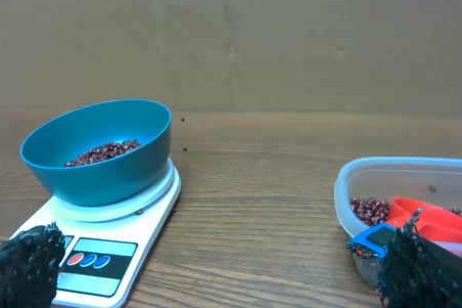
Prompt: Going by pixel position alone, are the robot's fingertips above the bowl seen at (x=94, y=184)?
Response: No.

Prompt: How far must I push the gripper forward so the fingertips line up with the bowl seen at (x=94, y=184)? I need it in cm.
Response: Approximately 19.6cm.

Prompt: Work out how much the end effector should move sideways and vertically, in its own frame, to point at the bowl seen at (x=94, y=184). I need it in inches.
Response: The in-plane displacement from the gripper axis to the bowl seen at (x=94, y=184) amounts to 5.1in to the left and 4.7in down.

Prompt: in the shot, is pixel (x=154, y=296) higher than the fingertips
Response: No.

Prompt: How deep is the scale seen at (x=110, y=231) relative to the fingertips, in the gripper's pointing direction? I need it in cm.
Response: Roughly 19.0cm ahead of the tips.

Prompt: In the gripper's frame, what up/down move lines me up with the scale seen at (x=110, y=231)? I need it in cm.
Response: The TCP, moving up or down in the tool frame to center on the scale seen at (x=110, y=231), needs to go 17.3cm down.

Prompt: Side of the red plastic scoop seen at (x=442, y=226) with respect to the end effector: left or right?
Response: I'd say right.

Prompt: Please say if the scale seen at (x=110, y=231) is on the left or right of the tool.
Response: For the scale seen at (x=110, y=231), it's left.

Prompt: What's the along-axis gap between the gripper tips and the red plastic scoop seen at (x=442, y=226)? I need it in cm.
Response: The red plastic scoop seen at (x=442, y=226) is 13.5cm ahead.

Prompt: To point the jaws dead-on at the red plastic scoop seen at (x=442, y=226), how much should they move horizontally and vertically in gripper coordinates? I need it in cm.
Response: The in-plane displacement from the gripper axis to the red plastic scoop seen at (x=442, y=226) amounts to 17.1cm to the right and 11.5cm down.

